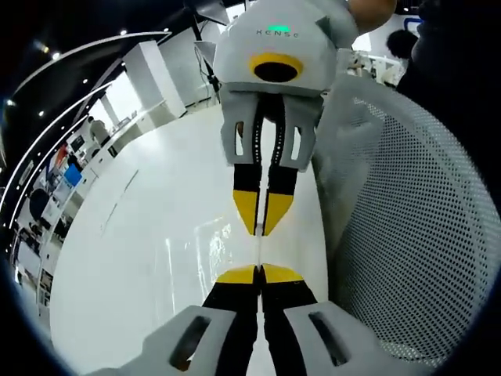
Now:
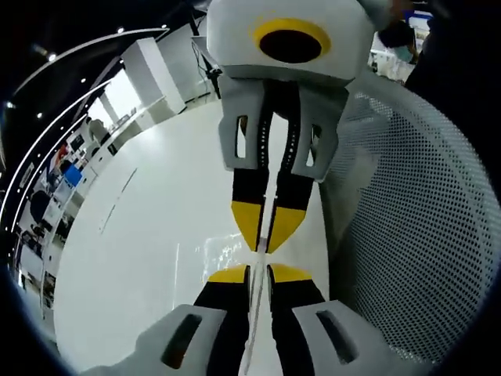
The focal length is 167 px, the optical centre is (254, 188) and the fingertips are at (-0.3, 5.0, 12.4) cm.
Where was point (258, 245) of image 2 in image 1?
[256, 229]
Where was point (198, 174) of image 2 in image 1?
[200, 174]
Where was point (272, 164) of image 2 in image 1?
[264, 160]
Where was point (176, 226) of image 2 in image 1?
[178, 223]
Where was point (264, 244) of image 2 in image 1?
[260, 227]
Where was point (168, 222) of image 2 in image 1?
[170, 219]
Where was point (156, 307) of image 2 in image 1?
[155, 301]
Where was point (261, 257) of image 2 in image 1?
[259, 240]
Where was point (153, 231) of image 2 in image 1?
[154, 228]
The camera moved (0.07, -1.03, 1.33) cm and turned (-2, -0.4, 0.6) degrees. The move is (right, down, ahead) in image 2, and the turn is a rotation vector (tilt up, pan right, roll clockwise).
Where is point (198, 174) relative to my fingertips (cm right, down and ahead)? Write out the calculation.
Match in image 1: (200, 174)
Lens distortion: small
Corrected for the turn = (200, 174) rotated by (2, 0.4, -0.6) degrees = (201, 169)
Parallax in y = 169 - 174 = -5 px, too small to triangulate
Estimated depth ≈ 34.8 cm
Right of the camera ≈ -12.3 cm
Down from the camera ≈ -3.1 cm
From the fingertips = (right, down, depth) - fingertips = (-12.3, -3.1, 34.8) - (-0.3, 5.0, 12.4) = (-12.0, -8.1, 22.4) cm
Between the fingers? no
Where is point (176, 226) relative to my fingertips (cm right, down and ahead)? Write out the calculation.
Match in image 1: (178, 223)
Lens distortion: small
Corrected for the turn = (178, 223) rotated by (2, 0.4, -0.6) degrees = (180, 218)
Parallax in y = 218 - 226 = -8 px, too small to triangulate
Estimated depth ≈ 26.7 cm
Right of the camera ≈ -13.9 cm
Down from the camera ≈ 6.8 cm
From the fingertips = (right, down, depth) - fingertips = (-13.9, 6.8, 26.7) - (-0.3, 5.0, 12.4) = (-13.6, 1.8, 14.3) cm
Between the fingers? no
